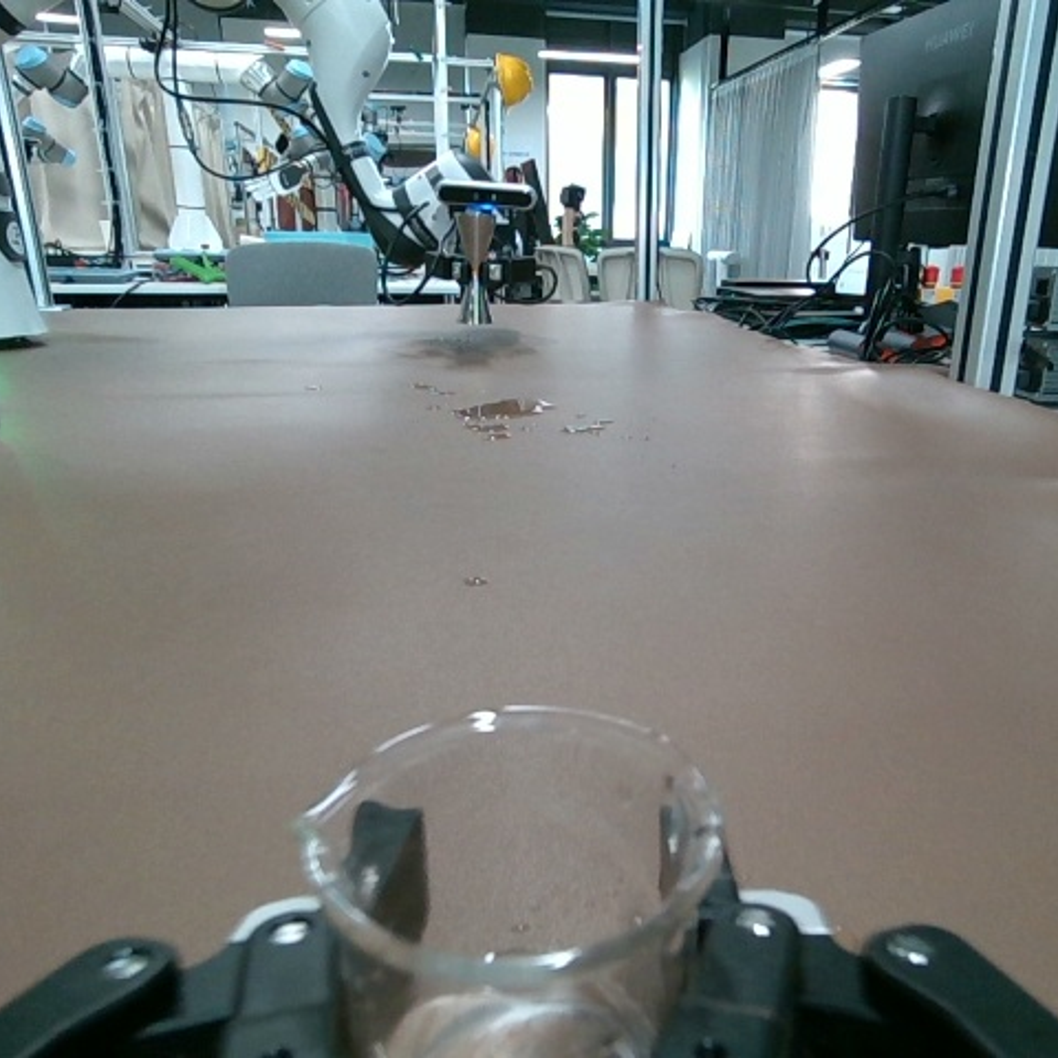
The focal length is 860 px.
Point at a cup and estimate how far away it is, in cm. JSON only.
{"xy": [514, 865], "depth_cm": 15.2}
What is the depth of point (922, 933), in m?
0.107
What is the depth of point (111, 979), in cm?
10.2
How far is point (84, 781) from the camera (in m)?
0.206
